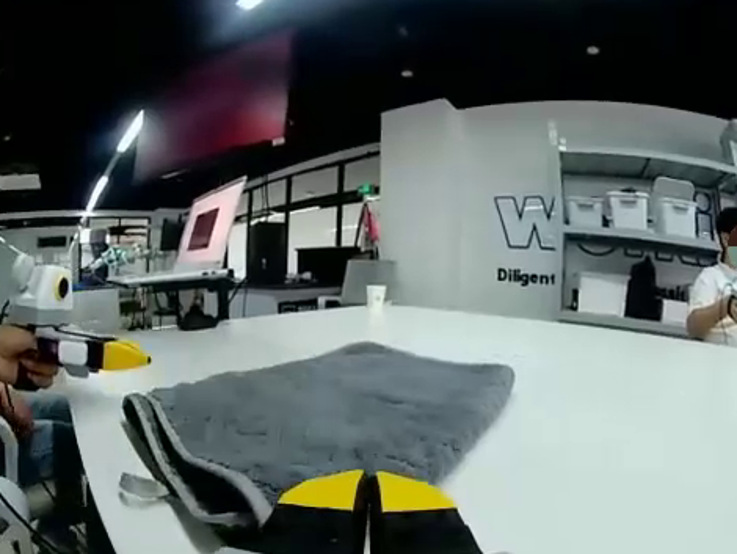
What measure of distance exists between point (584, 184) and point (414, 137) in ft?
6.060

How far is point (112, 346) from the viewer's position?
0.243 metres

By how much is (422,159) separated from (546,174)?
1311 mm

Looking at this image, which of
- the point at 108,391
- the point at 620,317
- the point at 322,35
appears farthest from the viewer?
the point at 322,35

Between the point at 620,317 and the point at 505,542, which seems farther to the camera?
the point at 620,317

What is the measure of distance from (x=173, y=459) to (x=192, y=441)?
0.019m

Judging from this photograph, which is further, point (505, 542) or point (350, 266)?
point (350, 266)

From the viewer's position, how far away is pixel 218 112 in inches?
29.61

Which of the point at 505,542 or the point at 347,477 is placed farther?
the point at 505,542

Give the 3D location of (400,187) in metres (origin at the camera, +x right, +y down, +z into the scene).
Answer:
(0.349, -0.970, 3.472)

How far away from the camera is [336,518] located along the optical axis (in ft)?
0.225

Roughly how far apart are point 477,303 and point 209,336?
2.946 metres

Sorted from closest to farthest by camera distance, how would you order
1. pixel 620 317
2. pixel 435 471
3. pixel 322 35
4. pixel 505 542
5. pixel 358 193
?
pixel 505 542 < pixel 435 471 < pixel 620 317 < pixel 322 35 < pixel 358 193

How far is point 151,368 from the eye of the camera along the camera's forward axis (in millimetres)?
376

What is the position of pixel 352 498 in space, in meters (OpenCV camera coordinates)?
(-0.004, 0.063, 0.079)

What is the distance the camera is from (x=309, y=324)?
2.690 ft

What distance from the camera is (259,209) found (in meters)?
5.587

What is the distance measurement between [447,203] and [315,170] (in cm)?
259.8

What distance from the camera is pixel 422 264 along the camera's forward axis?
3304 mm

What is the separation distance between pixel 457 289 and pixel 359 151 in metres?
2.596

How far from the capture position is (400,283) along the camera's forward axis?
3.381 meters

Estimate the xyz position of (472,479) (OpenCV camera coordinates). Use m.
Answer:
(0.071, 0.130, 0.179)

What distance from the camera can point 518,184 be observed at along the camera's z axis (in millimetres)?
3016
